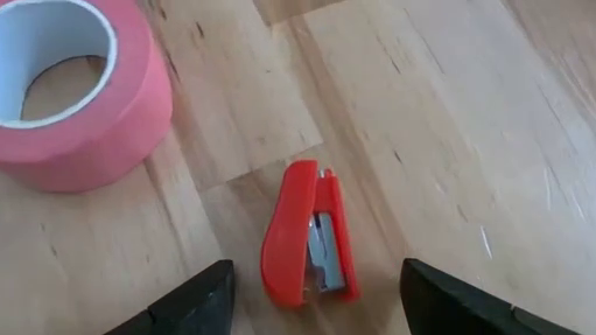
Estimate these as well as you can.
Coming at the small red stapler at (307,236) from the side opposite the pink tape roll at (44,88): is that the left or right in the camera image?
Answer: right
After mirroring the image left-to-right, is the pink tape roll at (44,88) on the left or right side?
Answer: right
